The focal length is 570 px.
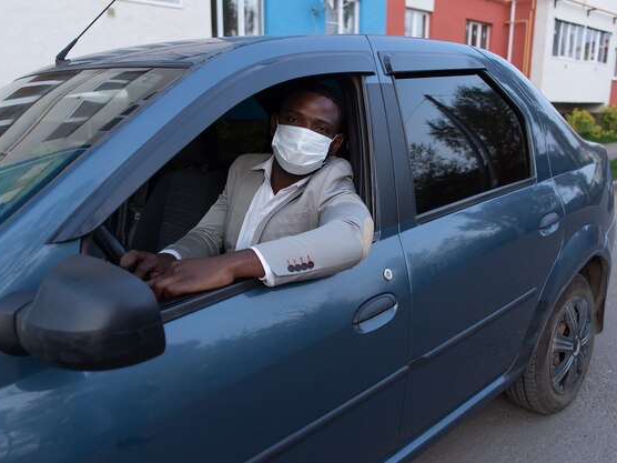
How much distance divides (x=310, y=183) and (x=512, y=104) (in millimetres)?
1215

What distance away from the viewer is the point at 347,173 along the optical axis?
6.58 feet

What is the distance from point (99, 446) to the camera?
121 cm

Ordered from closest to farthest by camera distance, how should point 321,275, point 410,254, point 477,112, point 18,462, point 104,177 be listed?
1. point 18,462
2. point 104,177
3. point 321,275
4. point 410,254
5. point 477,112

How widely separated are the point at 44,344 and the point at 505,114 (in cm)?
223

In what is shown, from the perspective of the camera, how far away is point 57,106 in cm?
179

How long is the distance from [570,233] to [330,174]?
1444 mm

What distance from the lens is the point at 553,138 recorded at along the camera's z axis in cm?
280

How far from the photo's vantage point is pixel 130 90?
165cm

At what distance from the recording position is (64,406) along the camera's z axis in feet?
3.86

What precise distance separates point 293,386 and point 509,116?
1.73 meters

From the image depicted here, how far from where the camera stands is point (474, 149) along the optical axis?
95.2 inches

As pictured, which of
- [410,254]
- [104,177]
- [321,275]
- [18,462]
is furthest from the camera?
[410,254]

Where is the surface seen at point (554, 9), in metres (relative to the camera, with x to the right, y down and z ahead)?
(8.54, -7.72, 19.86)

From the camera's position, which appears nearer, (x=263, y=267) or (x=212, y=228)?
(x=263, y=267)

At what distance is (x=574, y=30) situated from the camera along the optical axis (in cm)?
2175

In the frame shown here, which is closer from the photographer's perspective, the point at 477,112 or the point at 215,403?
the point at 215,403

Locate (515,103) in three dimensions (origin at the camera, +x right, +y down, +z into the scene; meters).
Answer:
(0.96, -0.59, 2.64)

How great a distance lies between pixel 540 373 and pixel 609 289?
2.53 meters

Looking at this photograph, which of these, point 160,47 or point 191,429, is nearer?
point 191,429

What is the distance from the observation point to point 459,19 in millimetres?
16785

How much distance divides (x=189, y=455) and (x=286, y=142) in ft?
3.65

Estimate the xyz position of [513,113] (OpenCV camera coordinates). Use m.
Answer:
(0.95, -0.55, 2.65)
